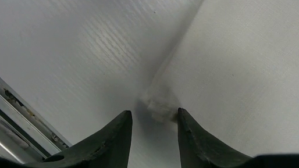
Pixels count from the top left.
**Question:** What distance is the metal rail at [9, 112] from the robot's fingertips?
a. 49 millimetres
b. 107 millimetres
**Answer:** b

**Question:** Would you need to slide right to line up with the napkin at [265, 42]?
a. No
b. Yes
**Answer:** b

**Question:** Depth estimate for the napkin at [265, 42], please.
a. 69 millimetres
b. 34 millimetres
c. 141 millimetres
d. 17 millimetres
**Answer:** c

